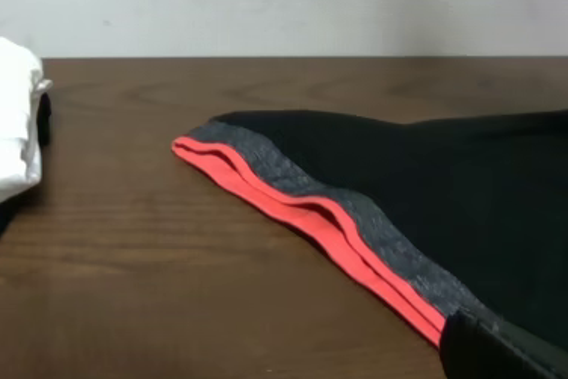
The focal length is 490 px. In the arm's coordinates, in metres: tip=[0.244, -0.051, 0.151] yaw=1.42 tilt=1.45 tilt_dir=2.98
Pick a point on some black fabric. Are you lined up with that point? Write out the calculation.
Black fabric: pixel (538, 198)
Spot straight below the gripper: below the picture
Gap right in the picture ≈ 0.293 m
Gap up in the picture ≈ 0.273 m
Picture right, in the arm's axes = (cos(yaw), sin(yaw)) = (cos(1.42), sin(1.42)) = (0.150, 0.989)
Picture up, in the arm's axes = (-sin(yaw), cos(yaw)) = (-0.989, 0.150)
Move = gap right × picture right + gap up × picture up = 0.293 × (0.150, 0.989) + 0.273 × (-0.989, 0.150) = (-0.226, 0.331) m
Goal = tip + move = (0.244, -0.051) + (-0.226, 0.331) = (0.018, 0.280) m
Length of the move = √((-0.226)² + 0.331²) = 0.401 m
Lined up (within 0.02 m)? 0.401 ≥ 0.02, so no
